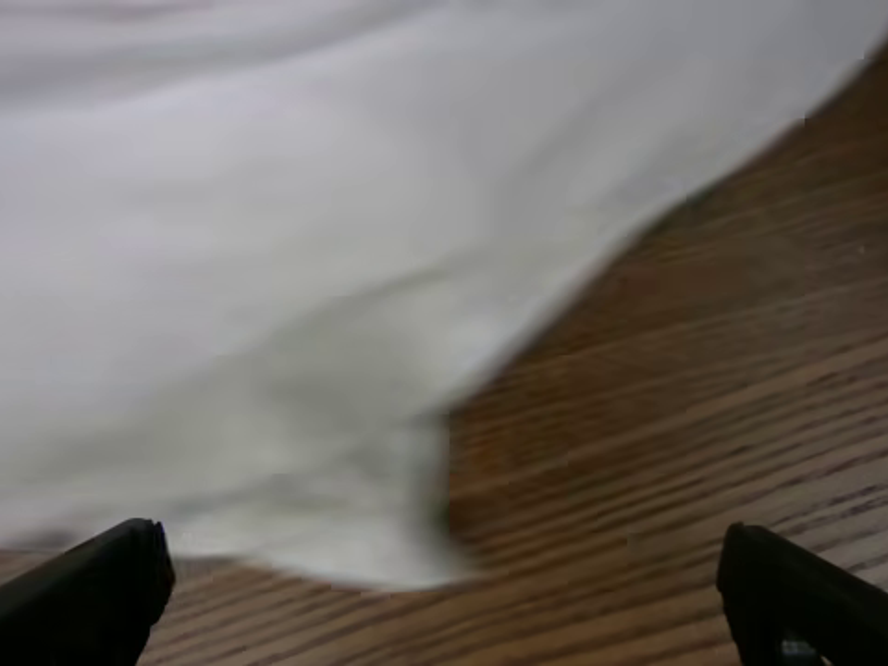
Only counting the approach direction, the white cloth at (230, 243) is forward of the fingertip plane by 10.4 cm.
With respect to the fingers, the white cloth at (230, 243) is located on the left.
